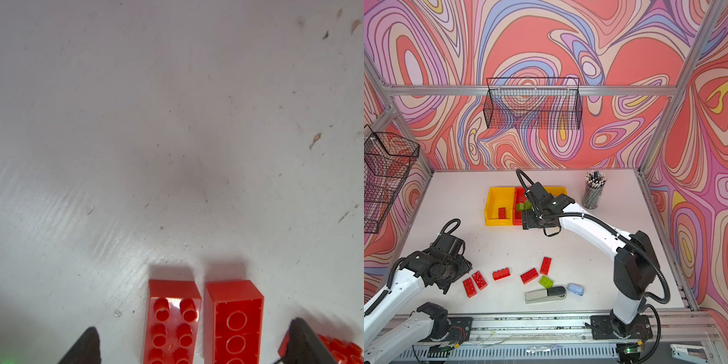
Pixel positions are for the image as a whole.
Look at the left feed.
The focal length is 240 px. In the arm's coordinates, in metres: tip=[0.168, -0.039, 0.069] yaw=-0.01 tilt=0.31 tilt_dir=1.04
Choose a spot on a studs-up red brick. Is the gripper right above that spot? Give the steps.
Studs-up red brick: pixel (171, 337)
Where the gripper would land: (155, 268)
Error right in the image ≈ 0.008 m
Error up in the image ≈ -0.035 m
Image right, in the arm's axes = (cos(yaw), sin(yaw)) = (cos(-0.01), sin(-0.01)) = (1.000, -0.010)
Image up, in the arm's axes = (-sin(yaw), cos(yaw)) = (0.010, 1.000)
Move = error right * image right + error up * image up = 0.008 * (1.000, -0.010) + (-0.035) * (0.010, 1.000) = (0.008, -0.035) m
Goal = tip + move = (0.168, -0.039) + (0.008, -0.035) = (0.176, -0.074) m
Length of the move = sqrt(0.008^2 + (-0.035)^2) = 0.036 m
Lined up (within 0.02 m)? 0.036 >= 0.02, so no
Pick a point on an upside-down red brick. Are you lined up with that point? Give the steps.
Upside-down red brick: pixel (233, 337)
Where the gripper would land: (155, 268)
Error right in the image ≈ 0.046 m
Error up in the image ≈ -0.038 m
Image right, in the arm's axes = (cos(yaw), sin(yaw)) = (cos(-0.01), sin(-0.01)) = (1.000, -0.010)
Image up, in the arm's axes = (-sin(yaw), cos(yaw)) = (0.010, 1.000)
Move = error right * image right + error up * image up = 0.046 * (1.000, -0.010) + (-0.038) * (0.010, 1.000) = (0.046, -0.038) m
Goal = tip + move = (0.168, -0.039) + (0.046, -0.038) = (0.214, -0.077) m
Length of the move = sqrt(0.046^2 + (-0.038)^2) = 0.060 m
Lined up (within 0.02 m)? 0.060 >= 0.02, so no
